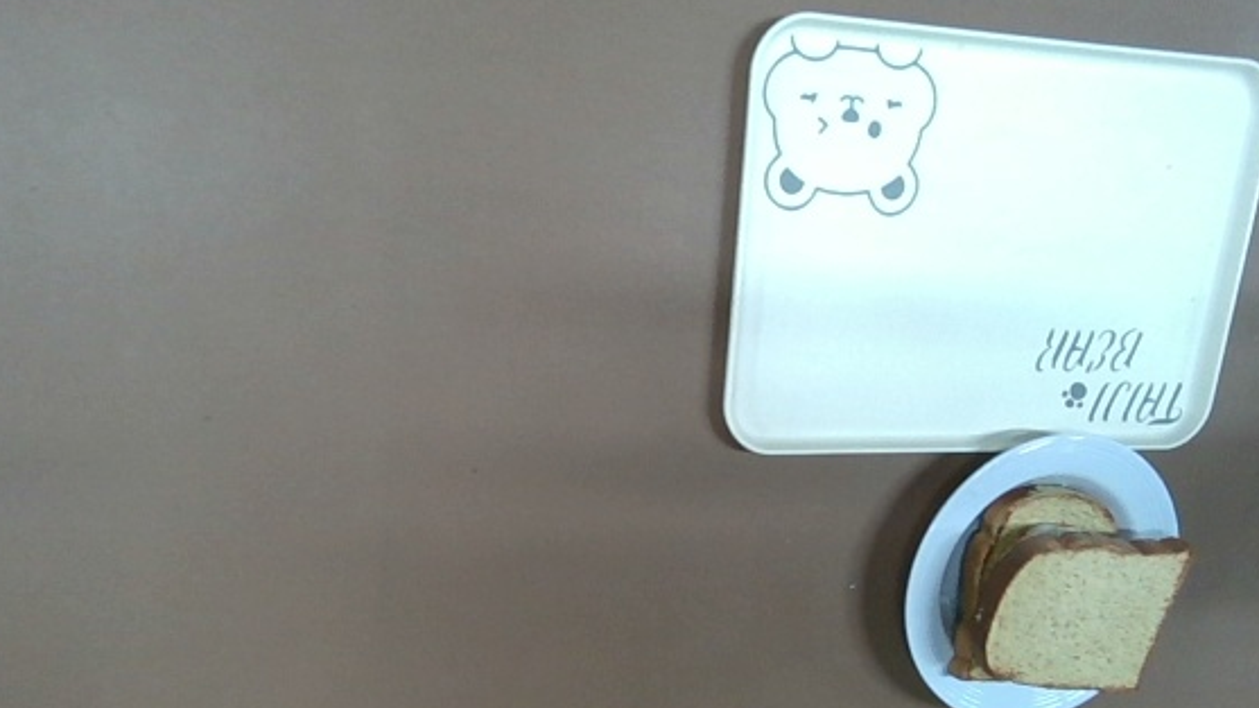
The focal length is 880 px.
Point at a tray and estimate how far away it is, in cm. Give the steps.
Location: (995, 229)
Edge pixels: (977, 448), (1019, 36)
Apparent size = √((1019 − 977)² + (448 − 36)²) = 414 px
Real size ≈ 26.7 cm
Distance from the camera = focal length × real size / apparent size = 880 × 26.7 / 414 = 56.8 cm
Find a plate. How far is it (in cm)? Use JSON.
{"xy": [1106, 469], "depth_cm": 60.5}
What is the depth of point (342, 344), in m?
0.51
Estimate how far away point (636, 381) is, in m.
0.55
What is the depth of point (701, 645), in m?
0.61
